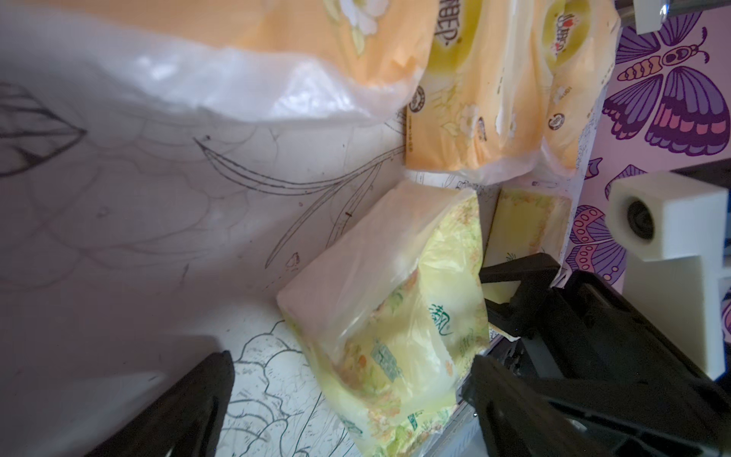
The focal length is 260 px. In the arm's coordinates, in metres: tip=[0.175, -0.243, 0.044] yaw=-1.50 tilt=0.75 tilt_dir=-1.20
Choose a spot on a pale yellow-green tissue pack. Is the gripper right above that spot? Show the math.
Pale yellow-green tissue pack: at (384, 310)
Where the gripper would land: (354, 368)
Gap right in the picture ~ 0.017 m
Gap up in the picture ~ 0.016 m
Picture right, in the arm's axes = (cos(yaw), sin(yaw)) = (cos(-1.50), sin(-1.50)) = (0.071, -0.997)
Picture up, in the arm's axes = (-sin(yaw), cos(yaw)) = (0.997, 0.071)
Move = gap right * picture right + gap up * picture up = 0.017 * (0.071, -0.997) + 0.016 * (0.997, 0.071) = (0.017, -0.016) m
Goal = tip + move = (0.175, -0.243) + (0.017, -0.016) = (0.192, -0.259) m
Length of the move = sqrt(0.017**2 + (-0.016)**2) = 0.023 m
Lined up (within 0.02 m)? 0.023 >= 0.02, so no
